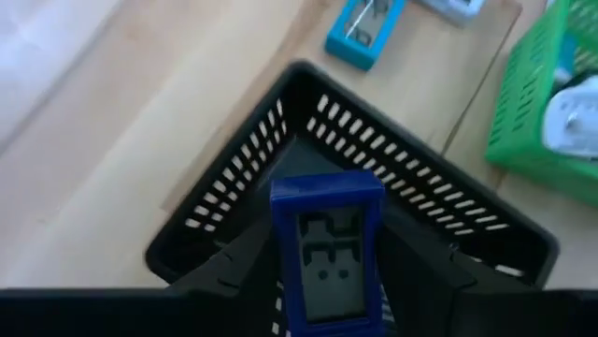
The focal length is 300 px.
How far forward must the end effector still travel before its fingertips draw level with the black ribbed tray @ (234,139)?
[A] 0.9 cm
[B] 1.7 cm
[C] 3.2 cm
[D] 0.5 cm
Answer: [C] 3.2 cm
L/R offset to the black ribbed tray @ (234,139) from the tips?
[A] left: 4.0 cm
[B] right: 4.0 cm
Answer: [A] left: 4.0 cm
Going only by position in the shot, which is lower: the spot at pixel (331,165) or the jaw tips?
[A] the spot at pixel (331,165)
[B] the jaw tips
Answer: [B] the jaw tips
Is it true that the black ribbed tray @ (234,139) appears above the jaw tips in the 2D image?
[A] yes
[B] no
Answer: [A] yes
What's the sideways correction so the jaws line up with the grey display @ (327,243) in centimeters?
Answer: Left: 0.2 cm
